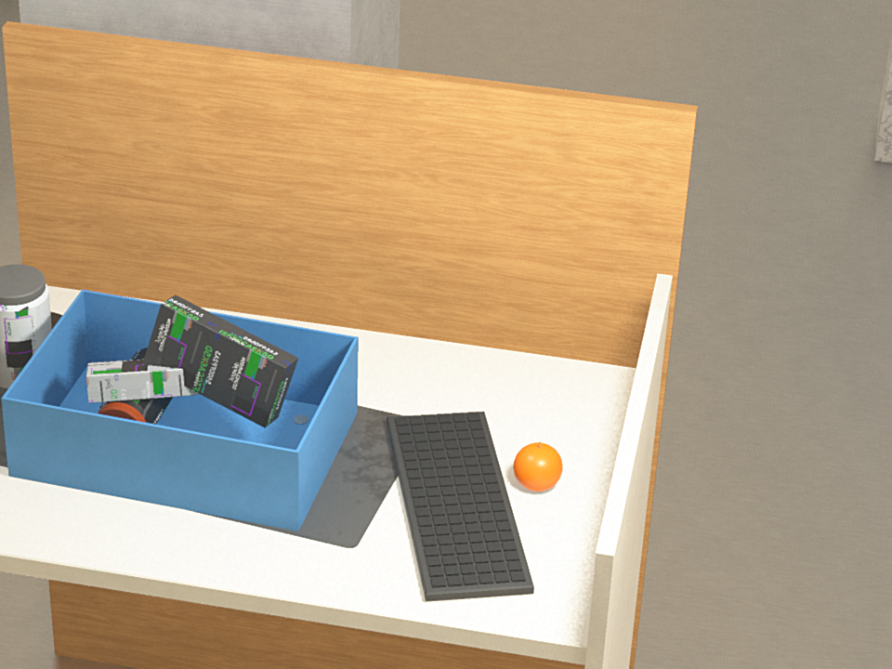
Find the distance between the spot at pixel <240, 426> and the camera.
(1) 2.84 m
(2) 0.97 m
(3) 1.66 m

1

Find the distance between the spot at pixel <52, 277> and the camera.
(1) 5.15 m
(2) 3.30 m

2

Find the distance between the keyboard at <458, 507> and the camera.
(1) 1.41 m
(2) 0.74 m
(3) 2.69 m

3

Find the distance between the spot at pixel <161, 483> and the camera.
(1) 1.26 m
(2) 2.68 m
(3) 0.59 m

2

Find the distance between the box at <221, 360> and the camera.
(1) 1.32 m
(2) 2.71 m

2

